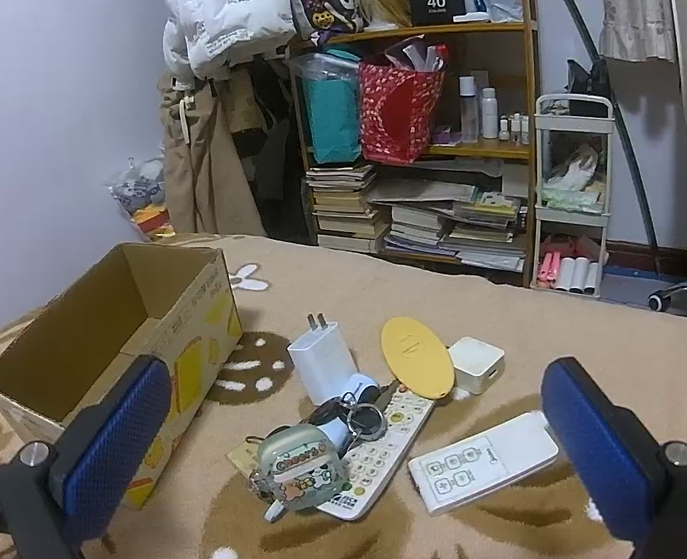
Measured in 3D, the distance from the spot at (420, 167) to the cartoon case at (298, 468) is 1069 mm.
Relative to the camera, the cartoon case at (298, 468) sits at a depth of 277 mm.
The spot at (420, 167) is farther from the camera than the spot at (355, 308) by 701 mm.
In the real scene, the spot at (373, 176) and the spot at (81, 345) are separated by 1013 mm, point to point.
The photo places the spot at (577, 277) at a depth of 1056 mm.
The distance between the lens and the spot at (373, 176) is 1267 mm.
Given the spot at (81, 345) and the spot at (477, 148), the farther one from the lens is the spot at (477, 148).
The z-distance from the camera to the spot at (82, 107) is 1181 mm.
